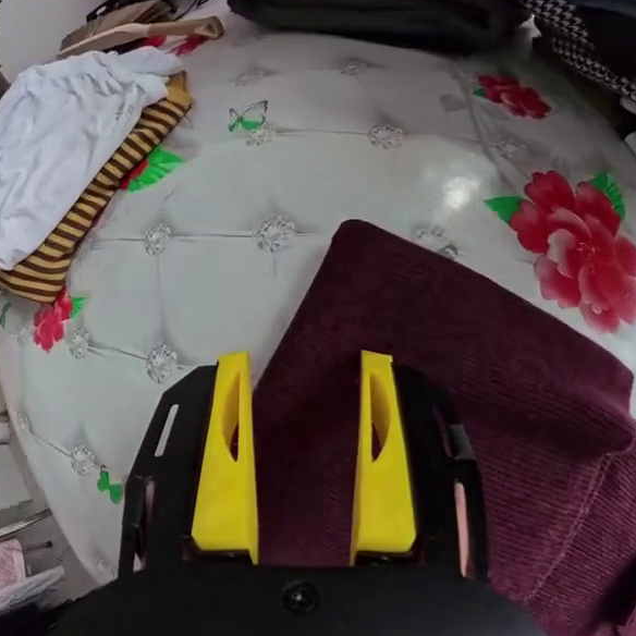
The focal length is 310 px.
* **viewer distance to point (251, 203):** 23.0 cm
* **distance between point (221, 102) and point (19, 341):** 34.7 cm
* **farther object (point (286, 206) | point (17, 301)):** Point (17, 301)
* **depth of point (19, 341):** 24.3 cm
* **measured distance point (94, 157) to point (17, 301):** 20.5 cm
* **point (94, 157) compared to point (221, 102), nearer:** Point (94, 157)
